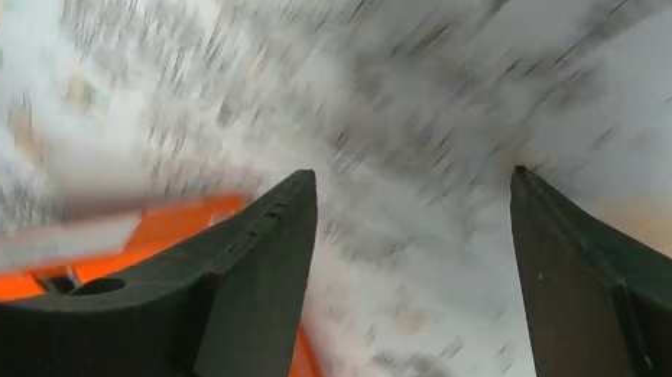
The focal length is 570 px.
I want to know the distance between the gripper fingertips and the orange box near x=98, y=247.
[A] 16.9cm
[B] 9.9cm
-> B
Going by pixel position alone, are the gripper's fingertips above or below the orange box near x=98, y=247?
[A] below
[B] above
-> B
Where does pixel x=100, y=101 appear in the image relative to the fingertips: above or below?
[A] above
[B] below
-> A
